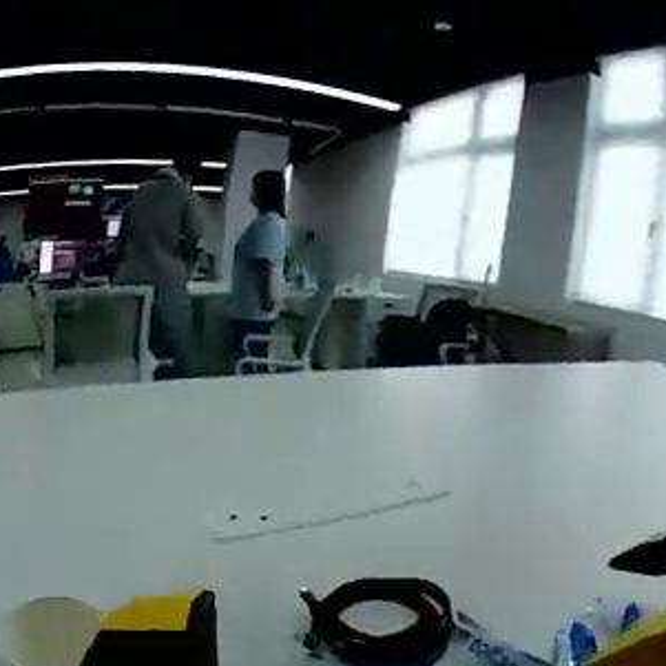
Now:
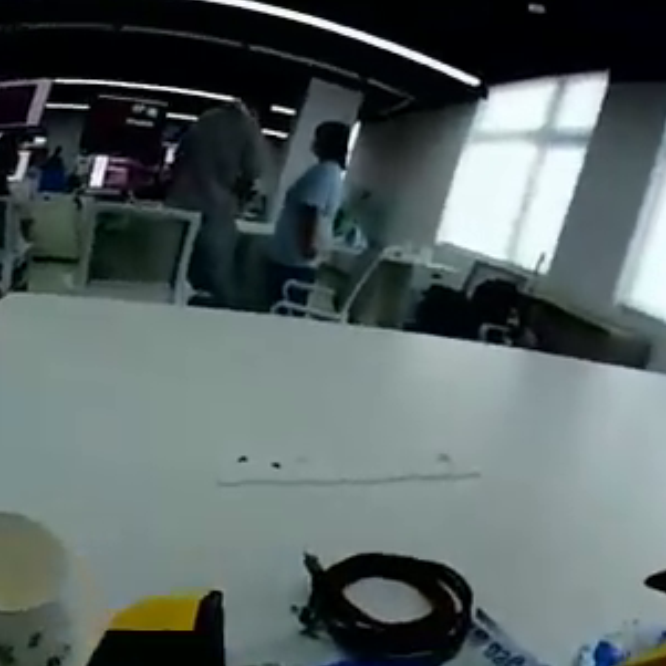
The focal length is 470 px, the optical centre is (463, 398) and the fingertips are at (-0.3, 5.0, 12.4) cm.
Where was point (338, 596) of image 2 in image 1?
[335, 621]
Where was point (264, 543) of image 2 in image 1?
[262, 585]
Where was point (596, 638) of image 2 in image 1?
[569, 621]
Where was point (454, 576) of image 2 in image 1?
[434, 587]
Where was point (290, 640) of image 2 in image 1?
[300, 663]
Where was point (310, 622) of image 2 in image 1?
[314, 646]
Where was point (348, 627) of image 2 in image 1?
[347, 645]
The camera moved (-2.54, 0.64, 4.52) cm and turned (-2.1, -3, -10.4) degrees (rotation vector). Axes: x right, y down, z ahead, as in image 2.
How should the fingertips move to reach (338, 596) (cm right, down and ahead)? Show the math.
Same point in image 1: (335, 621)
Lens distortion: too large to triangulate
Depth by eye ≈ 27.1 cm
Right of the camera ≈ -7.9 cm
Down from the camera ≈ 12.5 cm
Offset = (right, down, depth) - fingertips = (-7.9, 12.5, 27.1) - (-0.3, 5.0, 12.4) = (-7.6, 7.5, 14.7) cm
Between the fingers? no
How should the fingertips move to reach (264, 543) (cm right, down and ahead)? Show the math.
Same point in image 1: (262, 585)
Lens distortion: too large to triangulate
Depth by eye ≈ 32.0 cm
Right of the camera ≈ -15.0 cm
Down from the camera ≈ 10.9 cm
Offset = (right, down, depth) - fingertips = (-15.0, 10.9, 32.0) - (-0.3, 5.0, 12.4) = (-14.7, 5.9, 19.6) cm
Between the fingers? no
